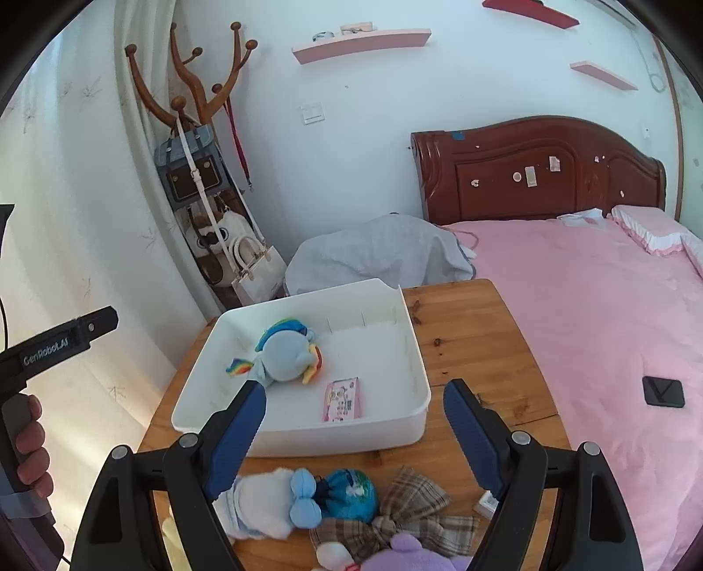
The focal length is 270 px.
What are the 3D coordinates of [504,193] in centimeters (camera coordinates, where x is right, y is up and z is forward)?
(56.1, 43.1, 83.6)

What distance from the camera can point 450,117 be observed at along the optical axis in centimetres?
77.3

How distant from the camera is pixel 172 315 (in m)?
0.519

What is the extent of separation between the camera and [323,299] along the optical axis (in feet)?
1.387

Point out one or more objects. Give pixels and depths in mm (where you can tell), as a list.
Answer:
- plaid bow [404, 514]: 190 mm
- white tray [414, 352]
- pink card [342, 398]: 330 mm
- pink bed [592, 308]
- teal ball toy [351, 493]: 207 mm
- purple plush [408, 555]

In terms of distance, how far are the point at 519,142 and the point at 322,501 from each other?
1.145 m

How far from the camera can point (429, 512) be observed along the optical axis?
7.41 inches

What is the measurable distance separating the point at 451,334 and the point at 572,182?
1.015 m

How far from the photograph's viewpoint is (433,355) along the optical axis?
0.373m

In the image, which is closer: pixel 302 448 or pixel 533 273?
pixel 302 448

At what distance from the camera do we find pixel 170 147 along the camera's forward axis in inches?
19.89

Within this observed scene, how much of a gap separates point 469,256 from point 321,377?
56.4cm

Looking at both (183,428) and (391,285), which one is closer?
(183,428)

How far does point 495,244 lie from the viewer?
2.475ft

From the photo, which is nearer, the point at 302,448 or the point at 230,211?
the point at 302,448

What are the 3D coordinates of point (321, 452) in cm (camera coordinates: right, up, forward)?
(-3.6, -15.8, 27.1)

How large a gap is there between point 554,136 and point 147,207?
133.1 cm

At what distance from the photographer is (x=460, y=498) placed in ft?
0.685
